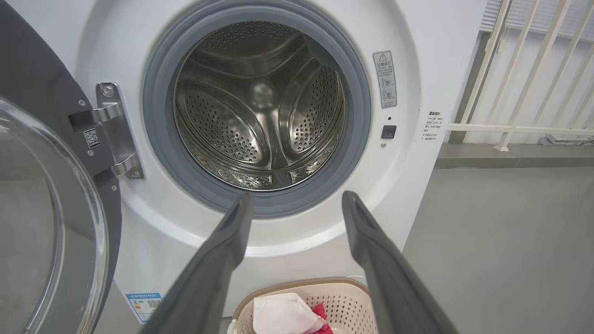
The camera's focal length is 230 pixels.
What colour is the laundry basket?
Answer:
Beige
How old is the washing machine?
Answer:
Can't tell from the photo
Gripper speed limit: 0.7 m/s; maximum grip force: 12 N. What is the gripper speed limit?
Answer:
The gripper speed limit is 0.7 m/s.
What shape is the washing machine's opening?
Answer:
Round
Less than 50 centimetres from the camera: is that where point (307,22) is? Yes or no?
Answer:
Yes
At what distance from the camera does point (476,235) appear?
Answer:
91 centimetres
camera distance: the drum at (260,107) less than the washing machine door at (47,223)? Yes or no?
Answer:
No
